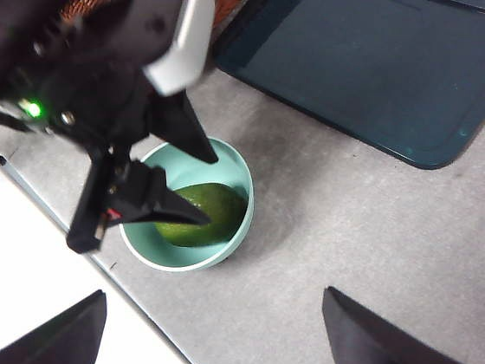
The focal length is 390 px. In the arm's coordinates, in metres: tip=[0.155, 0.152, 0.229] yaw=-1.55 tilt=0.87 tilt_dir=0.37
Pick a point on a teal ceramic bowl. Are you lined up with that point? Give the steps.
Teal ceramic bowl: pixel (185, 171)
Spot straight below the gripper: (314, 351)
Error right in the picture ≈ -0.101 m
Error up in the picture ≈ 0.162 m
Picture right, in the arm's axes = (cos(yaw), sin(yaw)) = (cos(-1.55), sin(-1.55)) = (0.021, -1.000)
Picture up, in the arm's axes = (-sin(yaw), cos(yaw)) = (1.000, 0.021)
Move = error right × picture right + error up × picture up = -0.101 × (0.021, -1.000) + 0.162 × (1.000, 0.021) = (0.160, 0.104) m
Target = tip + move = (0.155, 0.152) + (0.160, 0.104) = (0.315, 0.256) m
Distance to move = √(0.160² + 0.104²) = 0.191 m
Lined up (within 0.02 m)? 0.191 ≥ 0.02, so no
